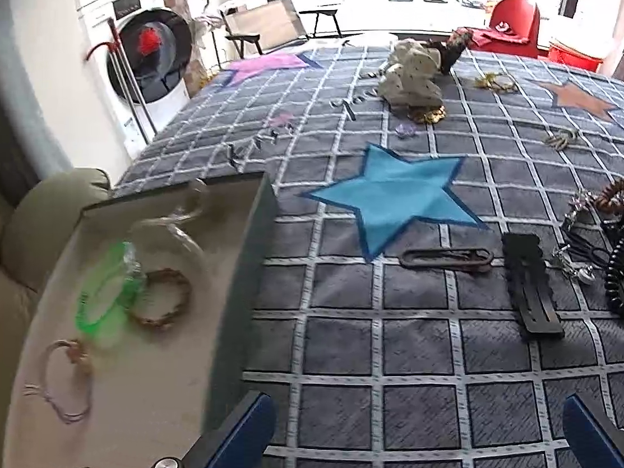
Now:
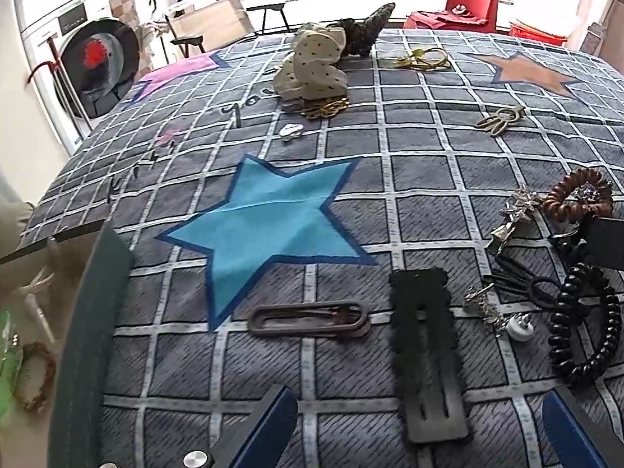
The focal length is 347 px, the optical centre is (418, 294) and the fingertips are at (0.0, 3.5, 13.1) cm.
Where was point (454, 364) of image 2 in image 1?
[548, 292]
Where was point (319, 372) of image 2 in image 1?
[460, 291]
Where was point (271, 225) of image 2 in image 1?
[407, 195]
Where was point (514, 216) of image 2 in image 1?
[578, 206]
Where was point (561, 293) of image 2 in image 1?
[610, 259]
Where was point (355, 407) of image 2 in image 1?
[485, 315]
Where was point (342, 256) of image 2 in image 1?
[464, 221]
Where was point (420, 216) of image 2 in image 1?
[514, 201]
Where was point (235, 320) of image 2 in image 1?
[388, 257]
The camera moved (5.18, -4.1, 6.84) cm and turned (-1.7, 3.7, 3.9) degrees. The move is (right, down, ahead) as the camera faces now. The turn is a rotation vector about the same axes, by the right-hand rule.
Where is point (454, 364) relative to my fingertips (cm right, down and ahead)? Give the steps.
In image 1: (548, 292)
Lens distortion: small
Without the rotation = (548, 292) rotated by (1.7, -3.7, -3.9) degrees = (522, 274)
Disparity in y = 274 - 364 = -90 px
Pixels from centre = 274 - 294 = -20 px
Depth = (focal length * move down - pixels from centre * move ahead) / disparity = (347 * (-4.1) - (-20) * 6.84) / (-90) = (-1422.7 - (-136.8)) / (-90) = -1285.9 / (-90) = 14.3 cm
Right of the camera = (x - centre x) * depth / focal length = (454 - 418) * 14.3 / 347 = 1.5 cm
Down from the camera = (y - centre y) * depth / focal length = (364 - 294) * 14.3 / 347 = 2.9 cm
From the fingertips = (right, down, depth) - fingertips = (1.5, 2.9, 14.3) - (0.0, 3.5, 13.1) = (1.5, -0.6, 1.2) cm
If I closed now, would that point be between the fingertips? maybe
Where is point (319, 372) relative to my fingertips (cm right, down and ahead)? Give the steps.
In image 1: (460, 291)
Lens distortion: small
Without the rotation = (460, 291) rotated by (1.7, -3.7, -3.9) degrees = (437, 279)
Disparity in x = 437 - 319 = 118 px
Pixels from centre = 437 - 418 = 19 px
Depth = (focal length * move right - pixels from centre * move ahead) / disparity = (347 * 5.18 - 19 * 6.84) / 118 = (1797.46 - 129.96) / 118 = 1667.5 / 118 = 14.1 cm
Right of the camera: about -4.2 cm
Down from the camera: about 3.3 cm
From the fingertips = (right, down, depth) - fingertips = (-4.2, 3.3, 14.1) - (0.0, 3.5, 13.1) = (-4.2, -0.2, 1.0) cm
If I closed now, would that point be between the fingertips? maybe
